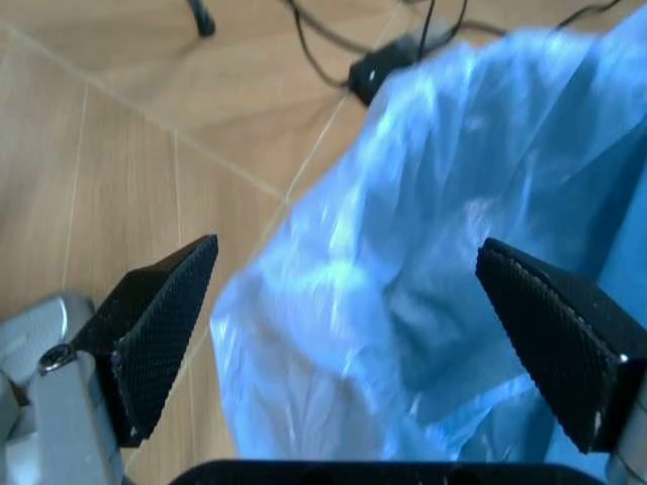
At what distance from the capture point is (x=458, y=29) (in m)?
0.598

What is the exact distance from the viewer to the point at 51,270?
38.8 centimetres

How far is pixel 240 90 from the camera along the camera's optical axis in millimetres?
521

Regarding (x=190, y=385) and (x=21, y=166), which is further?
(x=21, y=166)

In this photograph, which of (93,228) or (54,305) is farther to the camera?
(93,228)

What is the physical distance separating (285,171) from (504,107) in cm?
31.2

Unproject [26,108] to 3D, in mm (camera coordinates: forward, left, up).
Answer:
(498, 451, 156)

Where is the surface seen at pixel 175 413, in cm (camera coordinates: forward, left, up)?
(32.8, 14.7, -12.7)

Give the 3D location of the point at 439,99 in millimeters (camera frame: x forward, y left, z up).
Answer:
(167, -60, 56)

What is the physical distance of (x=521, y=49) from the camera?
169 millimetres

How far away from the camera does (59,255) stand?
15.62 inches

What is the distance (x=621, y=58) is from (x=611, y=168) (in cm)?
4.3

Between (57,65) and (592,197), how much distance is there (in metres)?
0.723

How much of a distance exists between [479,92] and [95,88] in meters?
0.576

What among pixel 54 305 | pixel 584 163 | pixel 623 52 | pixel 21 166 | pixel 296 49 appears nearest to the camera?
pixel 623 52

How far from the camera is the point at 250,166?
1.504 ft

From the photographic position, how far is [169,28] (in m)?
0.588

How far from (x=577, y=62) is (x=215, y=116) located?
0.446 m

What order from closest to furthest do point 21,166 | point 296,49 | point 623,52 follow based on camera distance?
point 623,52 → point 21,166 → point 296,49

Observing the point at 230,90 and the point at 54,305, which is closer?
the point at 54,305

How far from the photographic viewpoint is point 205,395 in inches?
13.19

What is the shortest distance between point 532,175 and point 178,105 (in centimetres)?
48.2

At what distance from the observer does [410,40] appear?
54.0 centimetres
